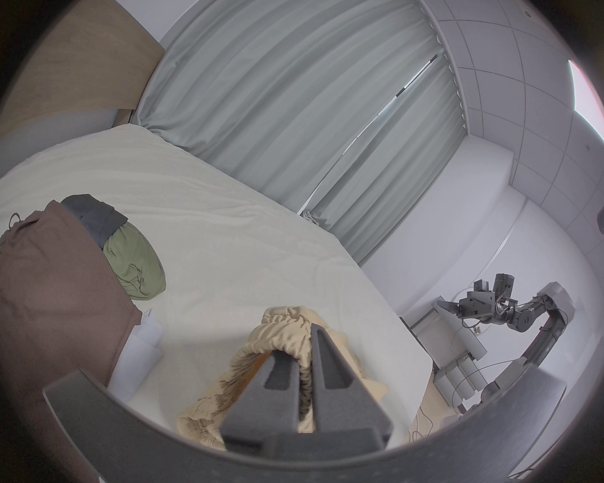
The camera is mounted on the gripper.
Taking depth into account, the surface at (175, 152) and the surface at (329, 285) are 105.8 cm apart.
Of the two, the surface at (432, 324) and the surface at (329, 285), the one nearest the camera is the surface at (329, 285).
Looking through the camera, the surface at (175, 152) is about 67.8 cm away.
